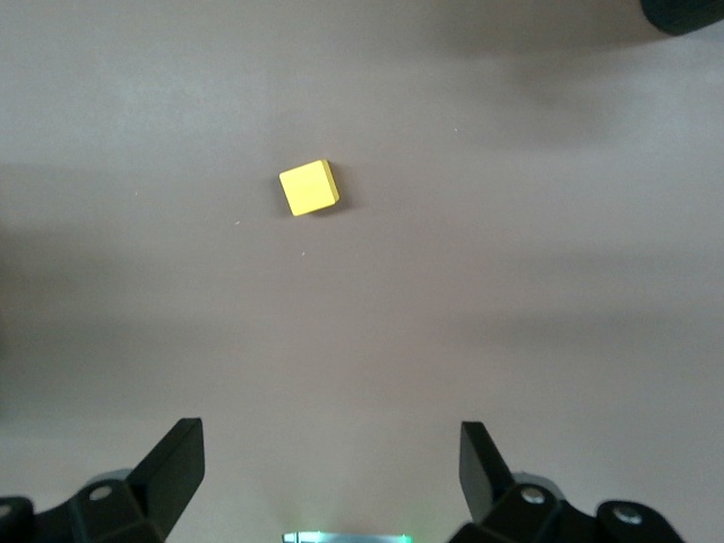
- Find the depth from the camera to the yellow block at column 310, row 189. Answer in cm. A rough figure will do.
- around 48 centimetres
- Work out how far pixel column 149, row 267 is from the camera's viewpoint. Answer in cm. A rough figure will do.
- around 56 centimetres
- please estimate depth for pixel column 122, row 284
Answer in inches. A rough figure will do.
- around 22 inches
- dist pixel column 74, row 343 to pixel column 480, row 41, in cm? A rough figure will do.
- around 64 centimetres
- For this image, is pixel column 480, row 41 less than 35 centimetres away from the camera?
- no
